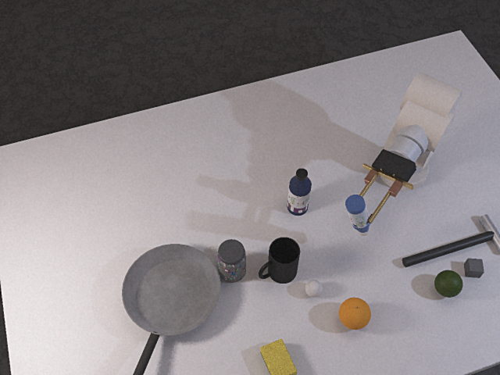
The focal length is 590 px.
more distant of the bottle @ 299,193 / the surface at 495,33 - The surface at 495,33.
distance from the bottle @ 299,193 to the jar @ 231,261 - 0.26 meters.
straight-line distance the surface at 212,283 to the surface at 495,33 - 2.14 meters.
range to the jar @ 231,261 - 1.39 meters.
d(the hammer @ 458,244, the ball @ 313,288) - 0.40 meters.
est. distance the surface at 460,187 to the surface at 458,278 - 0.32 meters.
